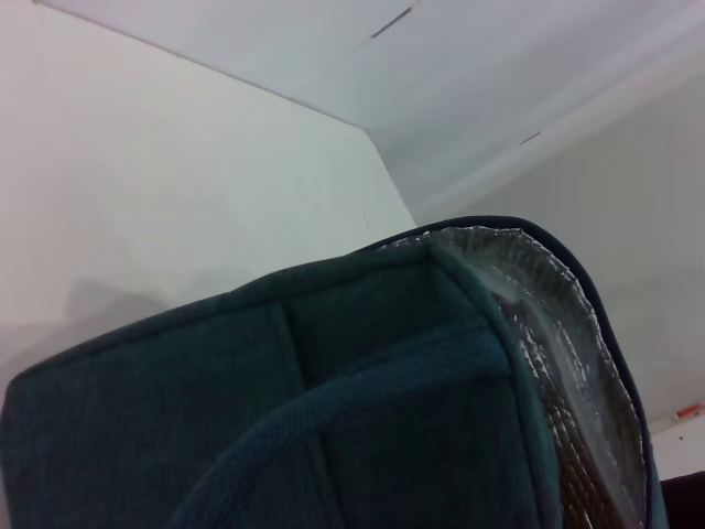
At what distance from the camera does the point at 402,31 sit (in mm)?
634

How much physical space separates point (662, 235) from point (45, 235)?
1375mm

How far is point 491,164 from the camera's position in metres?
1.309

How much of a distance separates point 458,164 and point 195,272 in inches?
34.04

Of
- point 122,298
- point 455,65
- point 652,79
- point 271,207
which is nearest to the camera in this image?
point 122,298

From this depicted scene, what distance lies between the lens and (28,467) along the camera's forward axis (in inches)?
8.86

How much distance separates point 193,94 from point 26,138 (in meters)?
0.185

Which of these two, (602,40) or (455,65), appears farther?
(602,40)

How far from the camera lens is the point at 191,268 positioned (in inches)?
15.88

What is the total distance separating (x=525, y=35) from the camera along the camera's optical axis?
2.553 ft

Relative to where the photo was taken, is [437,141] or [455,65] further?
[437,141]

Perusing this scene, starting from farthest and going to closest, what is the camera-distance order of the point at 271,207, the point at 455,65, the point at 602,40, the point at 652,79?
the point at 652,79 → the point at 602,40 → the point at 455,65 → the point at 271,207

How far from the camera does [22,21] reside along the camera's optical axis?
0.380 meters

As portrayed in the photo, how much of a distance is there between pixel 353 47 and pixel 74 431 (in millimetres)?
487

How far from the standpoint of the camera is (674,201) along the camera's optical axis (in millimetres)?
1414

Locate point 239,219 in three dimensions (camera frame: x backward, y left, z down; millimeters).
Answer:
(-478, 76, -34)

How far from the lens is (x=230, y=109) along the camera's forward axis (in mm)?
548

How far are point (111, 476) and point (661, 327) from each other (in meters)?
1.451

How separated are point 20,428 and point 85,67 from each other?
254 mm

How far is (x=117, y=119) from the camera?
41.3cm

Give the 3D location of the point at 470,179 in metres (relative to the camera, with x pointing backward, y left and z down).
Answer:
(-1.355, -0.252, -0.179)

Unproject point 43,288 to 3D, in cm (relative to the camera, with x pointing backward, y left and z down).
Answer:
(-30.4, 13.6, 0.9)

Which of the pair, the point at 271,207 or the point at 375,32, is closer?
the point at 271,207
